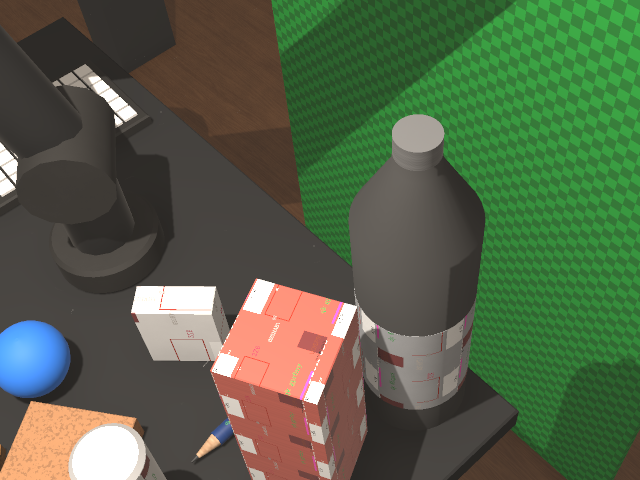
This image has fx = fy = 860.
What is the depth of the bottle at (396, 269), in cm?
57.3
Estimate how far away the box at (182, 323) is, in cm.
74.7
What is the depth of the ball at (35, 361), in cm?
72.4
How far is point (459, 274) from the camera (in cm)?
54.7
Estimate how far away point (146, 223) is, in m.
0.828
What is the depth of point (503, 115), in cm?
105.1
